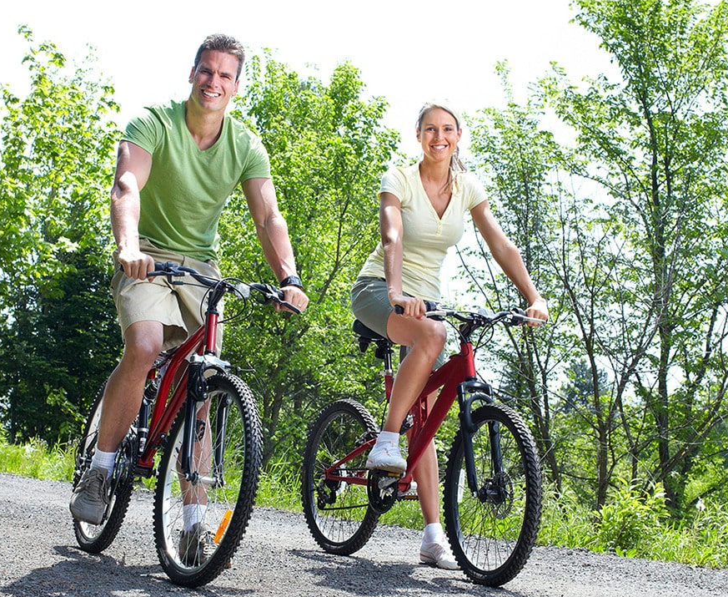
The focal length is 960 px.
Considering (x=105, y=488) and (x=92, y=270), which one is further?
(x=92, y=270)

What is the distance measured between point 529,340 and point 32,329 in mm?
12656

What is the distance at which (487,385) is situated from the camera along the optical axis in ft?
15.2

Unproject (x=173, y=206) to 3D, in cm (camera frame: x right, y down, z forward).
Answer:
(-86, -42, 432)

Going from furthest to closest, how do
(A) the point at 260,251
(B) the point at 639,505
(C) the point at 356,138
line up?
(C) the point at 356,138 → (A) the point at 260,251 → (B) the point at 639,505

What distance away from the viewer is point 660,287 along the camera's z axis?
1721cm

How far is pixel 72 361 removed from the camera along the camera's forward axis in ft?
80.1

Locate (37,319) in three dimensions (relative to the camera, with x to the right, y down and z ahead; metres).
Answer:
(-8.16, 0.52, 23.87)

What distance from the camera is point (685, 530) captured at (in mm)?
7663

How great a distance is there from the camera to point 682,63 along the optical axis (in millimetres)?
21688

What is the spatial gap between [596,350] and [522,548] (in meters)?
14.2

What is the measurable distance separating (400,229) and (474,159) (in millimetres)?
13636

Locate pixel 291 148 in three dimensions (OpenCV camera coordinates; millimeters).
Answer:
(-2101, -4346, 27595)

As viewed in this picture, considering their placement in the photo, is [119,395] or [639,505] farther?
[639,505]

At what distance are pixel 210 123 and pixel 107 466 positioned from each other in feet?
5.27

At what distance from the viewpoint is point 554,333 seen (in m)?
18.4

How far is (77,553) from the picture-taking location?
15.1ft

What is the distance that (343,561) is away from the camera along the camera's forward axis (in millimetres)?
5043

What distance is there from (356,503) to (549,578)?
1.11 metres

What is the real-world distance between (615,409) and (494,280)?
335 cm

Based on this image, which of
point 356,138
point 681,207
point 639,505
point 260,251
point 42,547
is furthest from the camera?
point 356,138

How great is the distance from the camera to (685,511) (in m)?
19.4

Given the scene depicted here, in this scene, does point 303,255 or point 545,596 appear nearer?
point 545,596
